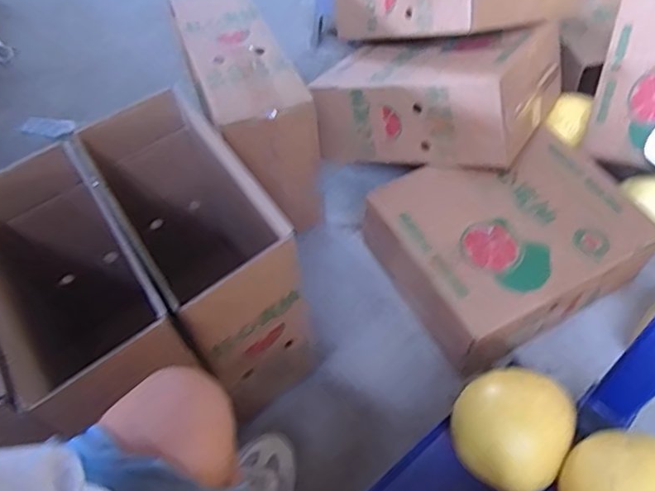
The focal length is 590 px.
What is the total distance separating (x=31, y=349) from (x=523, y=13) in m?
1.021

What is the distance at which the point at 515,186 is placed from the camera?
3.269ft

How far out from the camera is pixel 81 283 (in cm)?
93.8

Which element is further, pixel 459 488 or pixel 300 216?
pixel 300 216

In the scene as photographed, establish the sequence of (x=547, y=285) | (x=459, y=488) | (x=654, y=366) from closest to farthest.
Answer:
(x=654, y=366), (x=459, y=488), (x=547, y=285)

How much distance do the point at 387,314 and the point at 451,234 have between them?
0.625ft

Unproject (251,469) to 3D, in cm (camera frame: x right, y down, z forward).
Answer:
(-10.6, 31.5, 83.9)

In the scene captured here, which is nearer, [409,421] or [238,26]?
[409,421]

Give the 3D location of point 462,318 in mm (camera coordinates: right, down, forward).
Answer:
(199, 107, 865)

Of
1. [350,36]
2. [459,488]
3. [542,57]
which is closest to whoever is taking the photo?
[459,488]

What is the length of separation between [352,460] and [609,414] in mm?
370

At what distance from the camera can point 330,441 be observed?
2.987 ft

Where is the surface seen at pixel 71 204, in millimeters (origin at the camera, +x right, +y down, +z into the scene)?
(-358, -58, 823)

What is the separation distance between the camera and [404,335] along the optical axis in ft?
3.285

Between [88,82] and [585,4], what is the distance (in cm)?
128.4

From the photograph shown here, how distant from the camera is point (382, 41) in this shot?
119.1cm

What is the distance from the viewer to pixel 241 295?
0.664 meters

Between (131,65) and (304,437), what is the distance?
1189 mm

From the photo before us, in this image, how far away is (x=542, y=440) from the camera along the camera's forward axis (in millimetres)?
687

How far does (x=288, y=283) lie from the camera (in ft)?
2.357

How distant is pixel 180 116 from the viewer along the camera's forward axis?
2.766 feet

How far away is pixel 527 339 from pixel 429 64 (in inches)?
19.96

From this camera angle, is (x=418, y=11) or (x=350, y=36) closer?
(x=418, y=11)
